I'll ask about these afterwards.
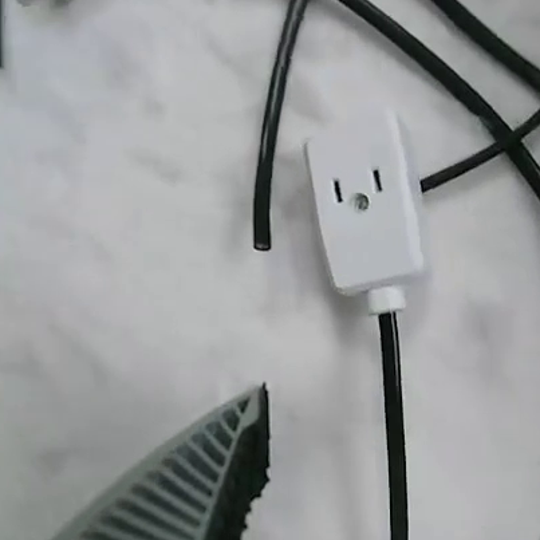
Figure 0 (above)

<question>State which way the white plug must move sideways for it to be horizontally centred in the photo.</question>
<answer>left</answer>
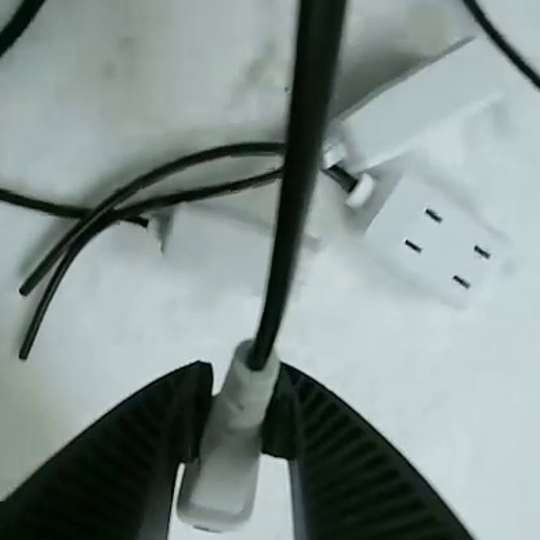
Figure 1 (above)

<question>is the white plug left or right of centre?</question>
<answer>right</answer>
